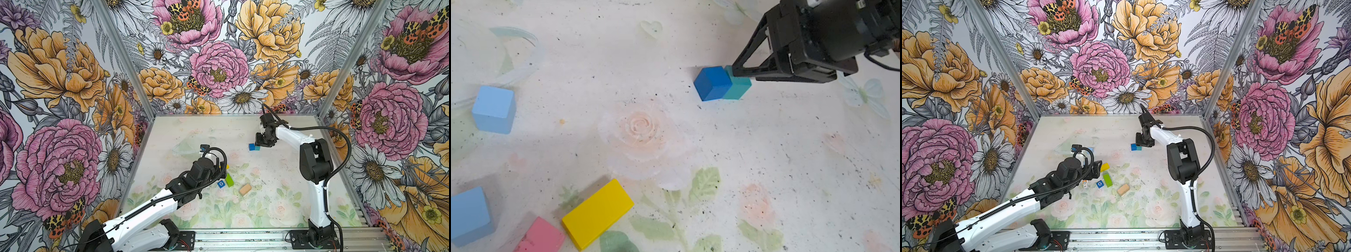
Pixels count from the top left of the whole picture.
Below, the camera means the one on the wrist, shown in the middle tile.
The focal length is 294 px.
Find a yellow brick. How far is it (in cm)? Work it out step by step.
Position in the image: (597, 214)
Edge pixels: (568, 237), (625, 191)
Size in pixels = √((625 − 568)² + (237 − 191)²) = 73 px
True size ≈ 6.2 cm
Distance from the camera = focal length × true size ÷ size in pixels = 294 × 6.2 ÷ 73 = 25.0 cm
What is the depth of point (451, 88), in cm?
29.7
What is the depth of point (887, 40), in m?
0.25
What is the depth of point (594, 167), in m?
0.30
